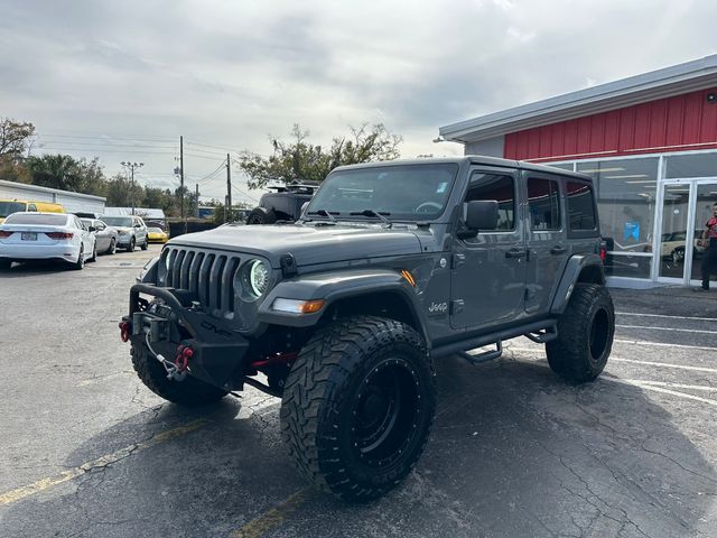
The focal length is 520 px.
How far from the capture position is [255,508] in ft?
8.94

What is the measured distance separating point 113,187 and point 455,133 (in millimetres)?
71866

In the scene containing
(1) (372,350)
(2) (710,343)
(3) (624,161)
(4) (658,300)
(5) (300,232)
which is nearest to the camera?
(1) (372,350)

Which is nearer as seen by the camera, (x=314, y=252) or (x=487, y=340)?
(x=314, y=252)

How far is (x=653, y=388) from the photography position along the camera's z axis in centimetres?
476

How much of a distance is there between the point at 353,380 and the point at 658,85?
10.2 metres

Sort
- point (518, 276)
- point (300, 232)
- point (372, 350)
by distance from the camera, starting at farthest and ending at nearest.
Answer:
point (518, 276) > point (300, 232) > point (372, 350)

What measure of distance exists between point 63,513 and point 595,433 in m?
3.39

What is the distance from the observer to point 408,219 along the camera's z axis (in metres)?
3.68

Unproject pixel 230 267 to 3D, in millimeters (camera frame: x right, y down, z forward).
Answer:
(-725, -9, 2941)

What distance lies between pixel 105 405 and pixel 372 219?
2557mm

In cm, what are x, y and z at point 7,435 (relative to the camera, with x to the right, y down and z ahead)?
(-237, 112, 352)

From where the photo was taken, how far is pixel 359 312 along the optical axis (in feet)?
10.4

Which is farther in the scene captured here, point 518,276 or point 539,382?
point 539,382

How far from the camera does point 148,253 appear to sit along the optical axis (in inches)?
795

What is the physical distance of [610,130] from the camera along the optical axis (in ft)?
37.5

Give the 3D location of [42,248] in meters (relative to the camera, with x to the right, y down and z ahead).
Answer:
(-7.16, -0.47, 11.78)

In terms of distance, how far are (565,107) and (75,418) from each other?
11.0 metres

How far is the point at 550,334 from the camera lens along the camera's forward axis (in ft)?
15.3

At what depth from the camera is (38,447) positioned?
3348mm

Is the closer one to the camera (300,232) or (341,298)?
(341,298)

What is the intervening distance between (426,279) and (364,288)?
68 centimetres

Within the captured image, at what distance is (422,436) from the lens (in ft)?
9.81
